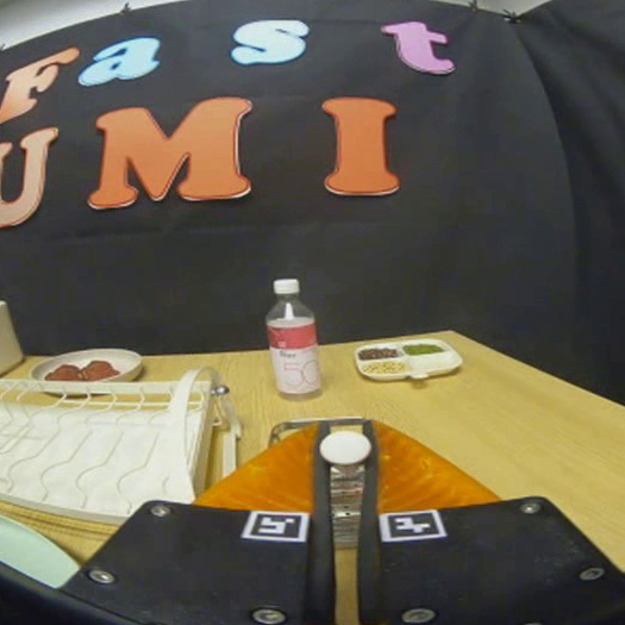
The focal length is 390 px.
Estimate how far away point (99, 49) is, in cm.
61.7
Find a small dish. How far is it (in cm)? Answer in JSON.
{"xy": [87, 367], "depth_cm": 56.3}
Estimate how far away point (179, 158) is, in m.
0.690
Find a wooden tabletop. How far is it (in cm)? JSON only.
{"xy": [575, 443], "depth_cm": 31.5}
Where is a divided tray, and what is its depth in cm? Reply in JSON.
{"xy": [408, 358], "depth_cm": 57.6}
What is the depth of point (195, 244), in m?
0.719
